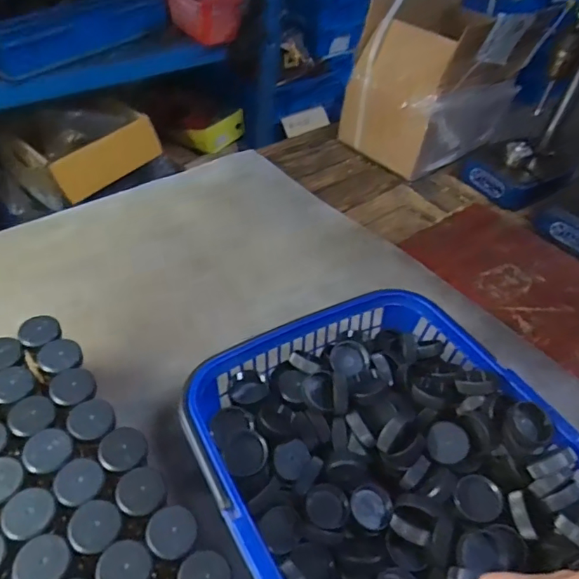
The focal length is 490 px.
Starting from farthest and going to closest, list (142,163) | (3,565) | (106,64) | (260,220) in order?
1. (142,163)
2. (106,64)
3. (260,220)
4. (3,565)

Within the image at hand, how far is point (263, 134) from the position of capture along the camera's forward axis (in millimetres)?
1552

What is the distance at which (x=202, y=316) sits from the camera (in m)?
0.56

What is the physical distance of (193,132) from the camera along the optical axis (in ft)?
5.27

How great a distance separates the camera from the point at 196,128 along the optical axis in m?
1.61

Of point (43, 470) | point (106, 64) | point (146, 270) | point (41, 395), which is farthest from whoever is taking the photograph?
point (106, 64)

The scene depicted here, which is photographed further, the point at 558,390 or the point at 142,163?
the point at 142,163

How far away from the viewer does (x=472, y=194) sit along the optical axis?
80.7cm

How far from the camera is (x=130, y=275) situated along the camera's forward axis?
58.0 cm

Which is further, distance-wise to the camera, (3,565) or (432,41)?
(432,41)

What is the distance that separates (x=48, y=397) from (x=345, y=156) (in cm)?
63.9

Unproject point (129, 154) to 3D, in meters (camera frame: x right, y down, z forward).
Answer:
(-0.420, -0.353, 1.280)

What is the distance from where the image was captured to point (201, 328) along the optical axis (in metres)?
0.55

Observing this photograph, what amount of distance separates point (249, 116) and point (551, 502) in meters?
1.42

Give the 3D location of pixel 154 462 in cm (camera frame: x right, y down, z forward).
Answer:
(-11.7, 15.0, 42.3)

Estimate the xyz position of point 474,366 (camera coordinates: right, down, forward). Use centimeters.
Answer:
(16.6, 6.9, 44.6)

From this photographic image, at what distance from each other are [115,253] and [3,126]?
701 millimetres

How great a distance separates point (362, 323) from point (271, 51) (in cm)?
118.3

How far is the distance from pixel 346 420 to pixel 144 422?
0.18 meters

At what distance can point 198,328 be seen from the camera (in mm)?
545

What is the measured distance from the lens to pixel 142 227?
0.64 meters

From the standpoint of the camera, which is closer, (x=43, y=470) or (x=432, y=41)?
(x=43, y=470)

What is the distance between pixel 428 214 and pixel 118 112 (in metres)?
0.88
